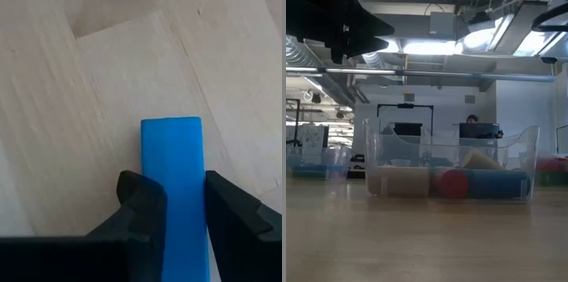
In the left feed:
The flat blue rectangular wooden block at x=174, y=169 is located two centimetres from the end effector's fingertips.
